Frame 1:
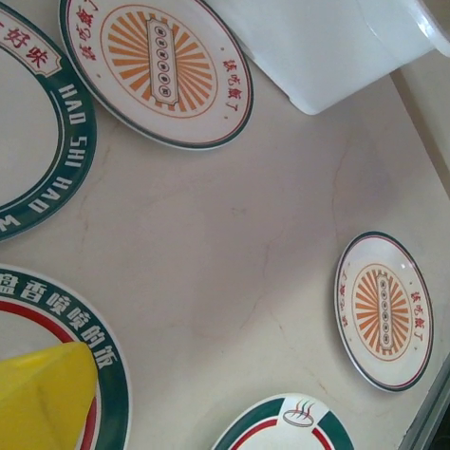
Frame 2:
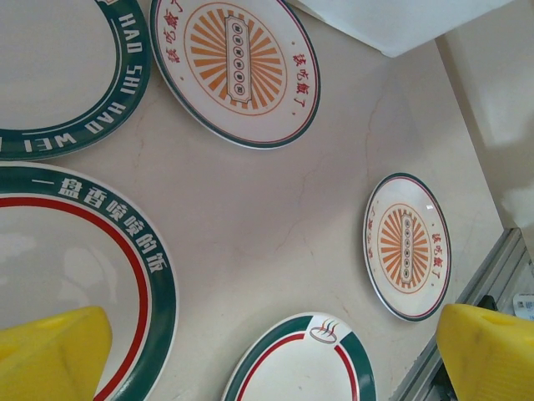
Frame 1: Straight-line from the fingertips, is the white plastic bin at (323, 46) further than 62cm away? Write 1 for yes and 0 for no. 0
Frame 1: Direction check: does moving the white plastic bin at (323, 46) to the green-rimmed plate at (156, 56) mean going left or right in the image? left
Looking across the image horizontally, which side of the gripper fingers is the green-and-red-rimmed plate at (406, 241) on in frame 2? right
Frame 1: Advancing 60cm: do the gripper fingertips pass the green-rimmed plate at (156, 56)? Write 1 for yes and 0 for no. 1
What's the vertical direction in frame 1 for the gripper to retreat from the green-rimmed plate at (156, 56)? down
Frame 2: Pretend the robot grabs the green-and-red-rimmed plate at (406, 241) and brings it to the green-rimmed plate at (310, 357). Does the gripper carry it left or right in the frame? left
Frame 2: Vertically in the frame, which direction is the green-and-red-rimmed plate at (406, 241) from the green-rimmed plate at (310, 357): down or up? up
